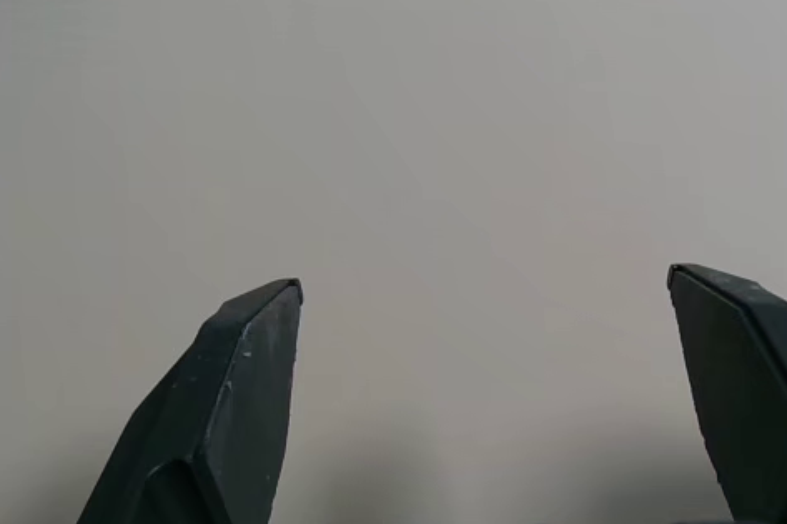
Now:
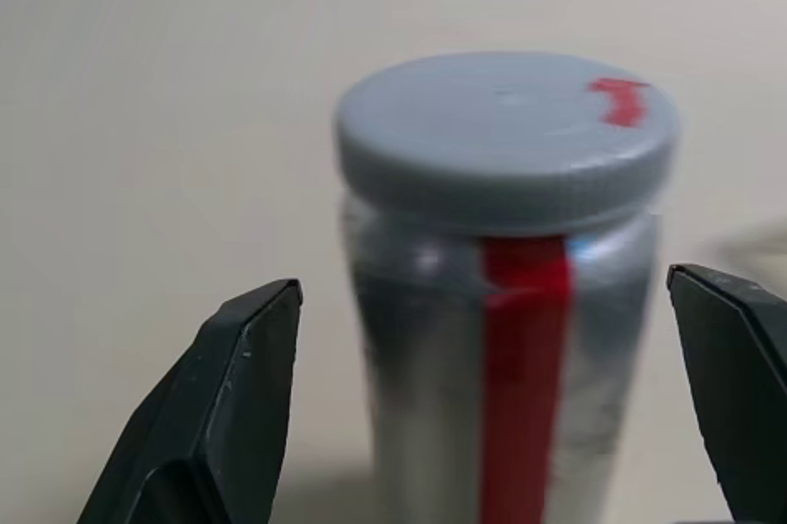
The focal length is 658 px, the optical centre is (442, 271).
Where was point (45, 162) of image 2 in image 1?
[390, 46]
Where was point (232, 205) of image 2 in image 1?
[611, 126]
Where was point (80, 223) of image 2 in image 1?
[459, 133]
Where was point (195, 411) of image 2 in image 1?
on the gripper
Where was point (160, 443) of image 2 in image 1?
on the gripper
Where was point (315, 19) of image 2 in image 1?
out of view
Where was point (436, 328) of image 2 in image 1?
moved
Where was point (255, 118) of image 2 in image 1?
[592, 4]
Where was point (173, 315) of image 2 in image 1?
[599, 264]
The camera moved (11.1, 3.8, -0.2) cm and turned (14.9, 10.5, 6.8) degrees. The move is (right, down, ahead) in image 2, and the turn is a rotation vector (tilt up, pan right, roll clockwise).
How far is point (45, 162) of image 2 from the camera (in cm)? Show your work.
Same point in image 1: (390, 46)
Lens distortion: small
Without the rotation = (390, 46) rotated by (-14.9, -10.5, -6.8) degrees = (255, 236)
Disparity in x = 255 - 45 = 210 px
Pixels from centre = 255 - 442 = -187 px
Depth = (focal length * move right - pixels from centre * move ahead) / disparity = (658 * 11.1 - (-187) * (-0.2)) / 210 = (7303.8 - 37.4) / 210 = 7266.4 / 210 = 34.6 cm
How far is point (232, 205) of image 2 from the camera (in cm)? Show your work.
Same point in image 1: (611, 126)
Lens distortion: small
Without the rotation = (611, 126) rotated by (-14.9, -10.5, -6.8) degrees = (477, 290)
Disparity in x = 477 - 232 = 245 px
Pixels from centre = 477 - 442 = 35 px
Depth = (focal length * move right - pixels from centre * move ahead) / disparity = (658 * 11.1 - 35 * (-0.2)) / 245 = (7303.8 - (-7)) / 245 = 7310.8 / 245 = 29.8 cm
